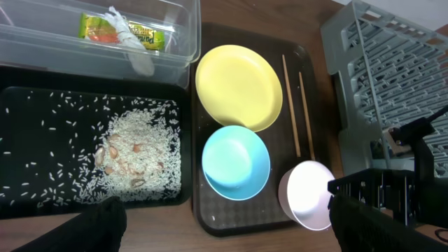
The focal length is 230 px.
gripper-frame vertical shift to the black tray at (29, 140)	down by 79 millimeters
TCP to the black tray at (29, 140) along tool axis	193 millimeters
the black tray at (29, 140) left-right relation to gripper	left
